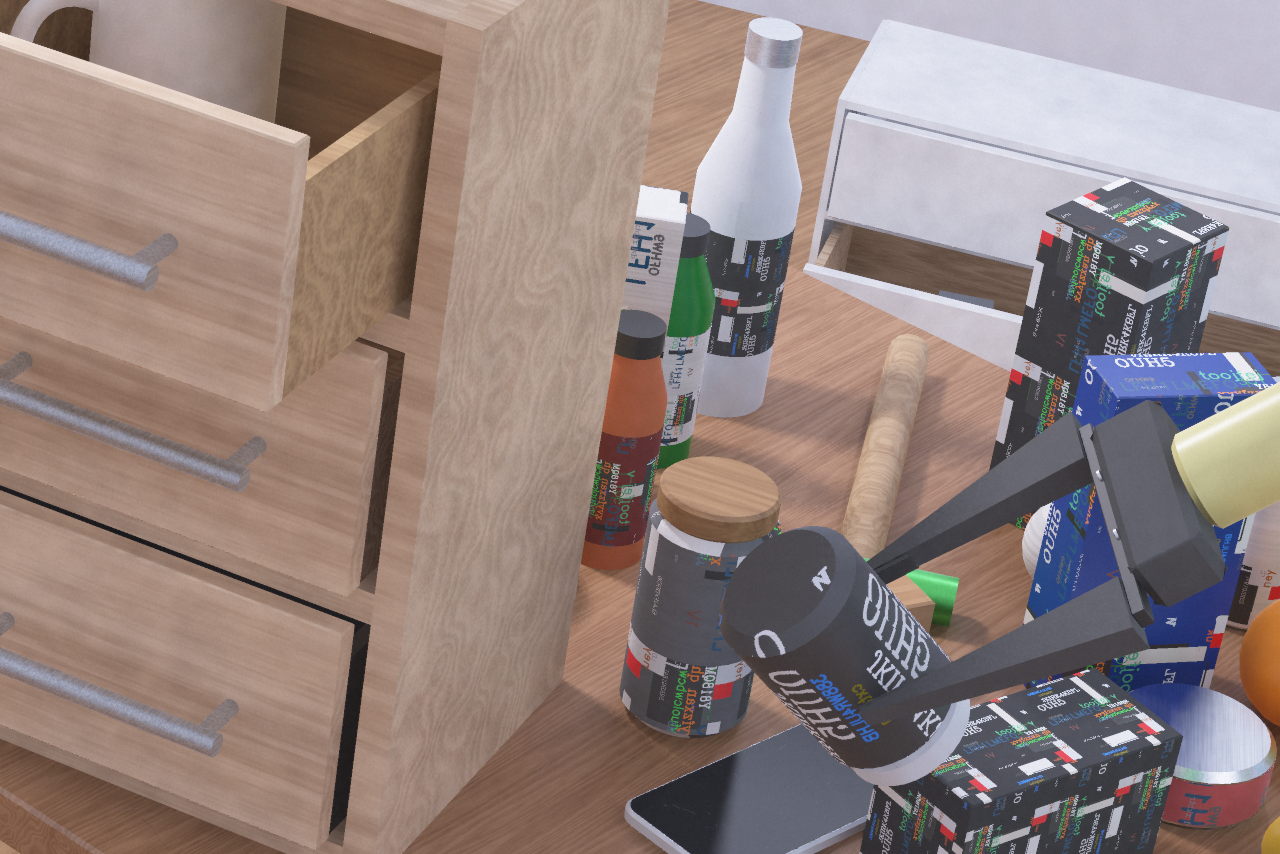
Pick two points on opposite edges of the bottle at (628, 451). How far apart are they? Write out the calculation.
True size: about 14.3 cm
Edges: (610, 569), (651, 313)
Size in pixels = sqrt((651 - 610)^2 + (569 - 313)^2) = 259 px
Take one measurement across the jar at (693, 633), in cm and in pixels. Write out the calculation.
True size: about 13.9 cm
Edges: (675, 735), (726, 458)
Size in pixels = sqrt((726 - 675)^2 + (735 - 458)^2) = 282 px
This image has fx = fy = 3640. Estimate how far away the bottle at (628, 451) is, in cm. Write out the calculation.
Depth = focal length * true size / size in pixels = 3640 * 14.3 / 259 = 201.0 cm
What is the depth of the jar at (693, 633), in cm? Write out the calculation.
Depth = focal length * true size / size in pixels = 3640 * 13.9 / 282 = 179.4 cm
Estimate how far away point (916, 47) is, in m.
3.146
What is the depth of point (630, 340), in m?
1.871
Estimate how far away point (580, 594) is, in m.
1.907
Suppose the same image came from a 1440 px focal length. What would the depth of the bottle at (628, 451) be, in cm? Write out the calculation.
Depth = focal length * true size / size in pixels = 1440 * 14.3 / 259 = 79.5 cm
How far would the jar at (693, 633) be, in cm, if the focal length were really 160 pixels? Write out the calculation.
Depth = focal length * true size / size in pixels = 160 * 13.9 / 282 = 7.9 cm
